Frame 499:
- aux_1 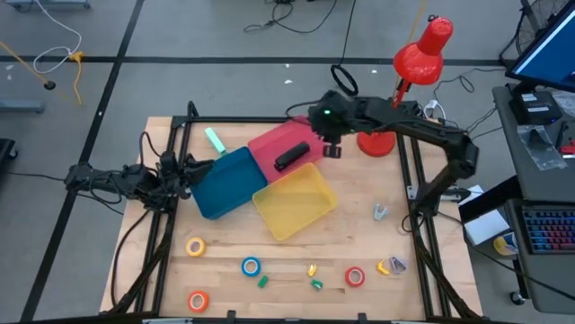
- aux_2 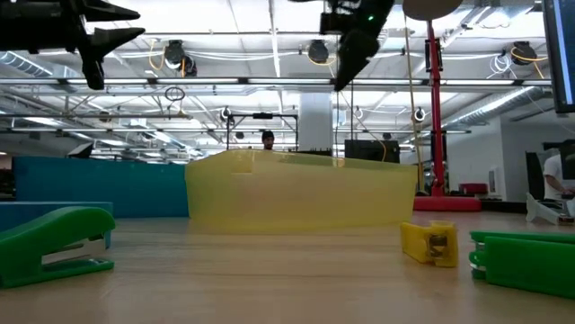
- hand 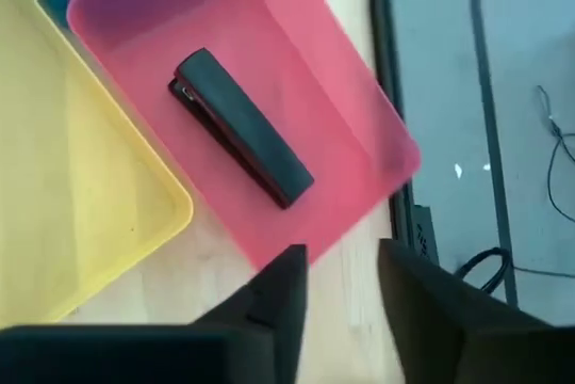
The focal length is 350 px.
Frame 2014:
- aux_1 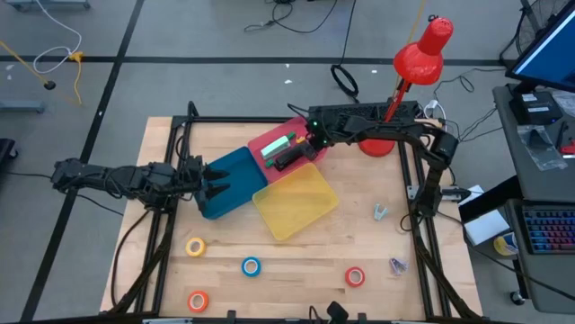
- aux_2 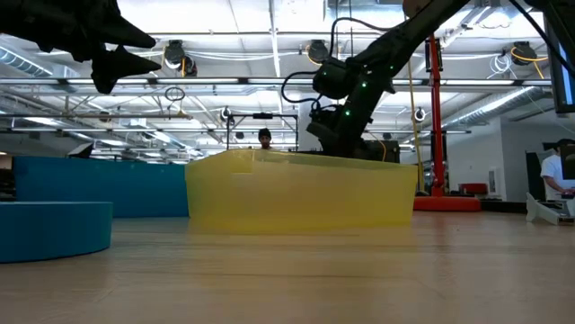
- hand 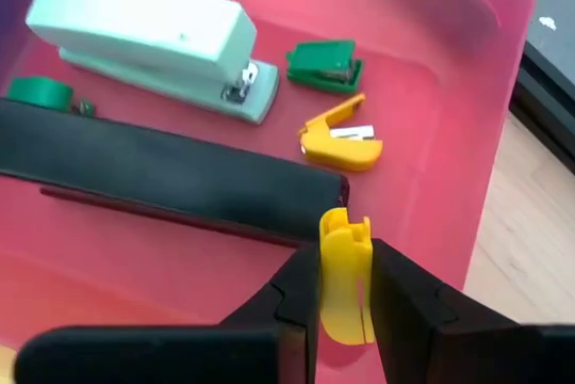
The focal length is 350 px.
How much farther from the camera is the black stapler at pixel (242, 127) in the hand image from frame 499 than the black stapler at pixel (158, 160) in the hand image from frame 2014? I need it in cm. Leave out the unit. 15.0
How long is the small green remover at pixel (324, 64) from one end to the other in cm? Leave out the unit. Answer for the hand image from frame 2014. 3.9
